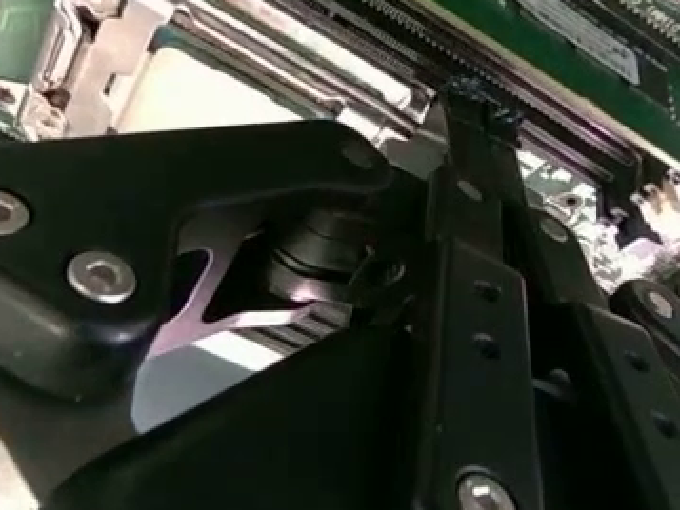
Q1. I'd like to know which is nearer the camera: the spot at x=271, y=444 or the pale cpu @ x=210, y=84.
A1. spot at x=271, y=444

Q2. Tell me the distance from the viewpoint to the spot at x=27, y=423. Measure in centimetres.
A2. 7.1

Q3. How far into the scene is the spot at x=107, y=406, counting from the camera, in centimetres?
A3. 7.6

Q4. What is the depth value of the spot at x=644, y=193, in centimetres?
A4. 15.0

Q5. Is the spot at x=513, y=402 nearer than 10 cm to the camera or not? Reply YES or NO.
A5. YES.

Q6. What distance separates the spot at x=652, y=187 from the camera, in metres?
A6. 0.148

